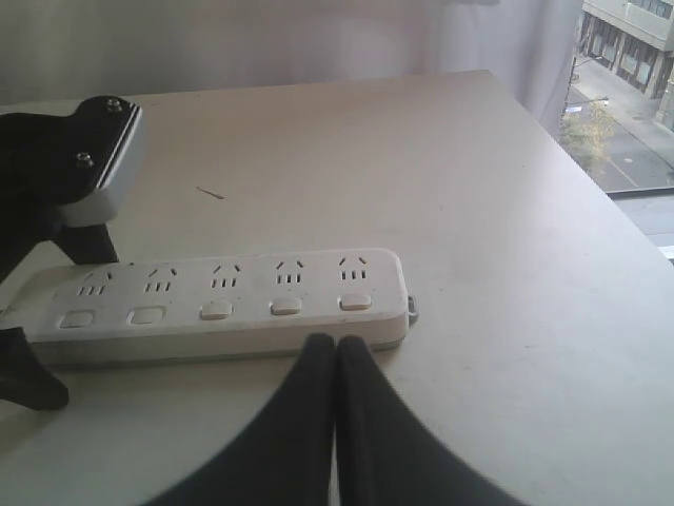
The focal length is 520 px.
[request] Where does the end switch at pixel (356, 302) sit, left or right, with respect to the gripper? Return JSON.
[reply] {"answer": "right"}
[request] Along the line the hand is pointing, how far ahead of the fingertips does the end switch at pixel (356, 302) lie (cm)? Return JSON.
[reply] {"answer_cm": 15.5}
